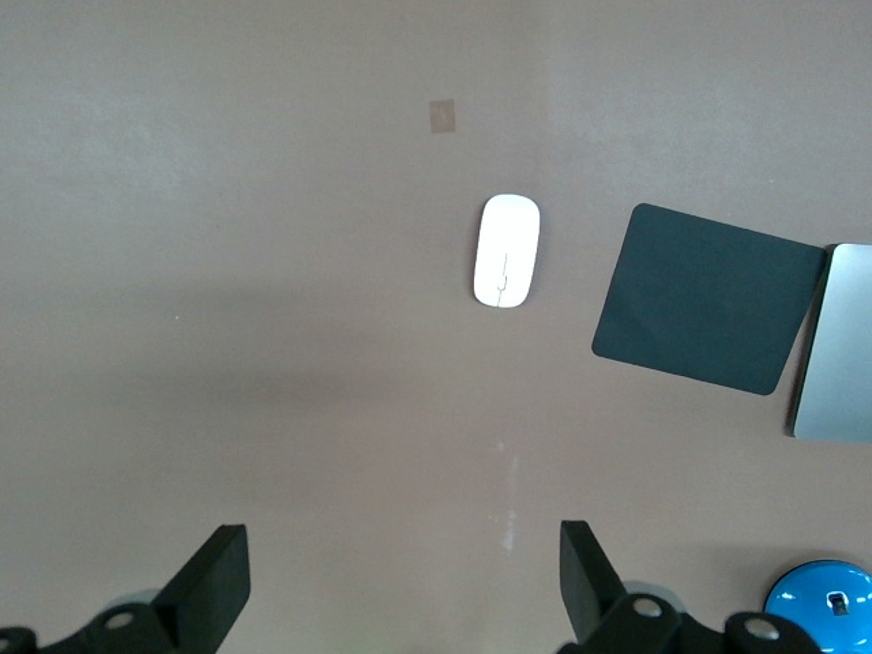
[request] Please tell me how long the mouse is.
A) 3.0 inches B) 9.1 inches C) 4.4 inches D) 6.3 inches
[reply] C) 4.4 inches
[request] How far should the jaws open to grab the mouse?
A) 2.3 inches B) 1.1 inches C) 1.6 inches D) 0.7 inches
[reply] A) 2.3 inches
